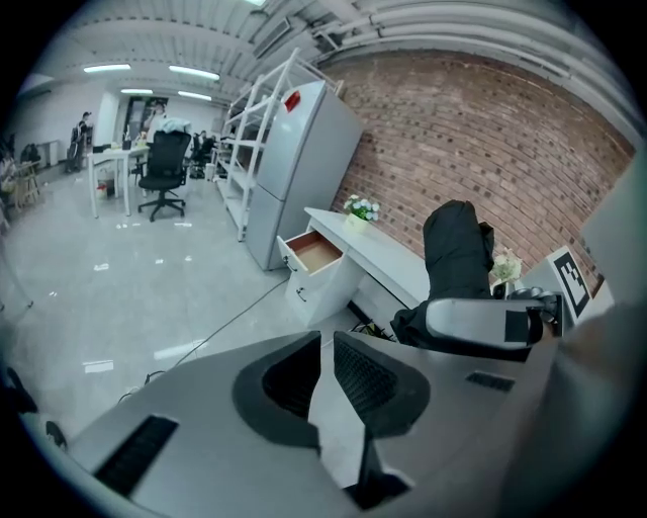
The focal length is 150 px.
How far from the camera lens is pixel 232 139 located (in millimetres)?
2348

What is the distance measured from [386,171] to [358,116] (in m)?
0.501

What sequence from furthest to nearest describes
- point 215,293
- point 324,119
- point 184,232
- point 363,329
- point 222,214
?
1. point 222,214
2. point 184,232
3. point 363,329
4. point 215,293
5. point 324,119

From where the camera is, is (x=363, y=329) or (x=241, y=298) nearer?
(x=241, y=298)

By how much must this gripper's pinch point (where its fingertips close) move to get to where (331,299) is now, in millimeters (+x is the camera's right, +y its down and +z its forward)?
(34, 233, 886)

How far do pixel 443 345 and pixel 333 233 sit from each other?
656mm

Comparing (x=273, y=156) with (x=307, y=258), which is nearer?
(x=307, y=258)

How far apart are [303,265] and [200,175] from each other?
4.029 m

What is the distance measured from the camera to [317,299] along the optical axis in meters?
0.912

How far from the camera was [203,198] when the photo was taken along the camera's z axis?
206.0 centimetres

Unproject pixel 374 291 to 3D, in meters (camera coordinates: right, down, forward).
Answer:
(0.388, 0.271, 1.142)

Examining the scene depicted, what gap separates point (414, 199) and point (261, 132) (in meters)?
1.363

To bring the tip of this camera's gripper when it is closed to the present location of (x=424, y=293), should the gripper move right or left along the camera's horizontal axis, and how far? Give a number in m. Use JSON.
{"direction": "right", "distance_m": 0.397}

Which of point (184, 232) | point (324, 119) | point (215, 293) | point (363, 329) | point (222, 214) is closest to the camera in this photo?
point (324, 119)

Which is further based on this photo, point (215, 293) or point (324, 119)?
point (215, 293)

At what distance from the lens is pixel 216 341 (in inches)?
27.68

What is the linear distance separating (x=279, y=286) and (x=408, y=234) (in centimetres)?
110.3

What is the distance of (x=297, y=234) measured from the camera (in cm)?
131.2

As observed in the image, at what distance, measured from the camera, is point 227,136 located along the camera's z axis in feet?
8.381

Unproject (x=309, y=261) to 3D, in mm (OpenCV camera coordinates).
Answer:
(-88, 26, 895)

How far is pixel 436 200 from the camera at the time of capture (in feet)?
2.823

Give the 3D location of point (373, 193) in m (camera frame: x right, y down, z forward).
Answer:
(0.399, -0.520, 1.166)

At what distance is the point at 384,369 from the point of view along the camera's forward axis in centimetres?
5.8

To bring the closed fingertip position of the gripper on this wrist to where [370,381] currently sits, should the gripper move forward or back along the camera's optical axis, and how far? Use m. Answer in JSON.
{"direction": "back", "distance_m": 0.044}

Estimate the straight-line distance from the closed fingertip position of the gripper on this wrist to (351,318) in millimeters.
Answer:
1276

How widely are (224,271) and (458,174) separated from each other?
1.871 m

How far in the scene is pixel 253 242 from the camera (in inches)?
54.56
